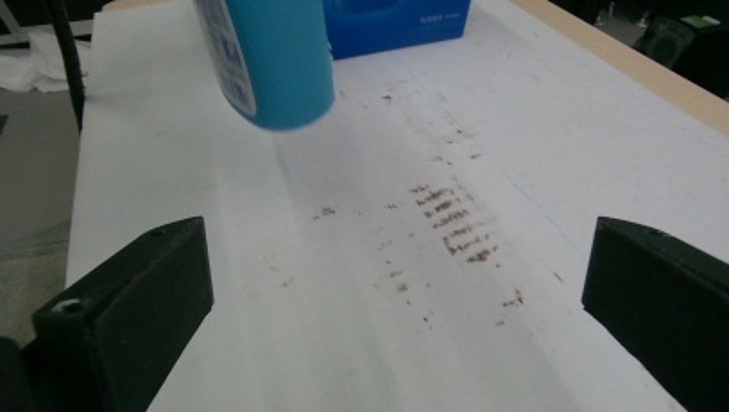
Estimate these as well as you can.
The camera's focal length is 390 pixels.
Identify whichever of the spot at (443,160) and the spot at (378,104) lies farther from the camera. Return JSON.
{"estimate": "spot at (378,104)"}
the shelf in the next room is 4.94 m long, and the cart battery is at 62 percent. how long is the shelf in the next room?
the shelf in the next room is 4.94 m long.
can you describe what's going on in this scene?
two black gripper jaws are spread apart over a white tabletop that has brown smudges and specks on it. near the far side there's a blue container with a white label, and a blue box behind it. some white crumpled stuff and dark items are visible off to the sides in the background.
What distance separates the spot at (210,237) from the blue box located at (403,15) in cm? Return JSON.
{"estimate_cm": 29.1}
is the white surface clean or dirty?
dirty, with brown marks
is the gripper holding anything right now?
no, the jaws are open with nothing between them.
